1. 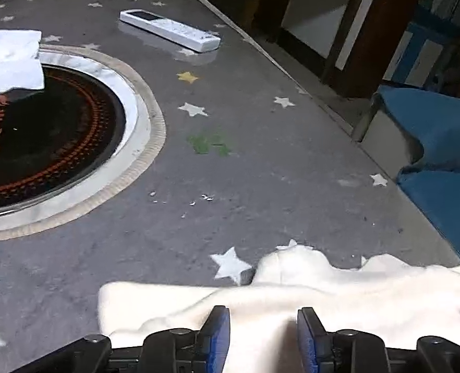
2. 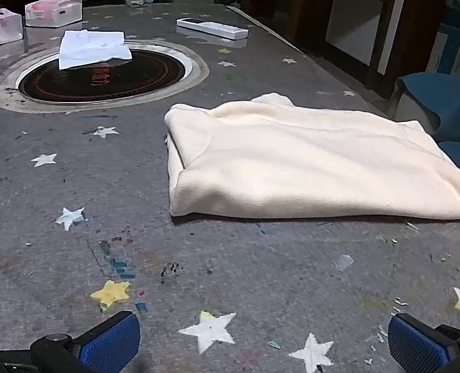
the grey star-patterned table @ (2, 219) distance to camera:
9.8 in
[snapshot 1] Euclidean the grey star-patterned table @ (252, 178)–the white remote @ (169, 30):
11.7 in
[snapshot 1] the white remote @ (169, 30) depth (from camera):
19.1 in
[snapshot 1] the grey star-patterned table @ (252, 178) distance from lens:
11.5 in
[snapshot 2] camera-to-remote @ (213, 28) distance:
27.9 in
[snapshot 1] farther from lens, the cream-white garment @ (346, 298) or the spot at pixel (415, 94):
the spot at pixel (415, 94)
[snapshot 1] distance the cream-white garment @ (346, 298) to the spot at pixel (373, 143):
41.0 in
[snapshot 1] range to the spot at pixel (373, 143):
44.7 in
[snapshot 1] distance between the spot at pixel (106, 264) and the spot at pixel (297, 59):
109.7 in
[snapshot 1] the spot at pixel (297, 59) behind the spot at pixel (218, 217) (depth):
98.2 in
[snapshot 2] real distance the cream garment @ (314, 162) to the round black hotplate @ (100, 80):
13.2 in
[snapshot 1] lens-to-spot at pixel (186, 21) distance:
23.3 in
